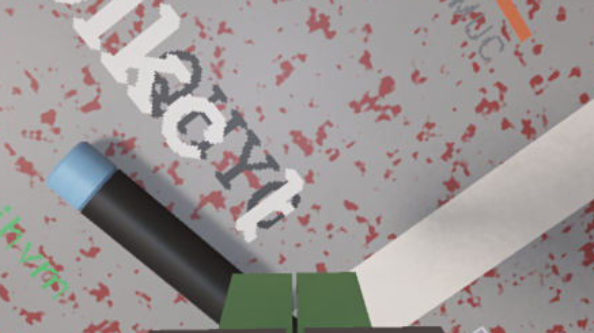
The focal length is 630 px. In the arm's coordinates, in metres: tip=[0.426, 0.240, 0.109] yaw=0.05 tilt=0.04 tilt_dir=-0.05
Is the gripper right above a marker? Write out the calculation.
Marker: at (147, 230)
Going straight down, the gripper lands at: (285, 220)
Error right in the picture ≈ -0.041 m
Error up in the picture ≈ 0.003 m
Picture right, in the arm's axes = (cos(yaw), sin(yaw)) = (cos(0.05), sin(0.05)) = (0.999, 0.050)
Picture up, in the arm's axes = (-sin(yaw), cos(yaw)) = (-0.050, 0.999)
Move = error right × picture right + error up × picture up = -0.041 × (0.999, 0.050) + 0.003 × (-0.050, 0.999) = (-0.041, 0.001) m
New position = tip + move = (0.426, 0.240) + (-0.041, 0.001) = (0.385, 0.241) m
Length of the move = √((-0.041)² + 0.001²) = 0.041 m
Lined up (within 0.02 m)? 0.041 ≥ 0.02, so no
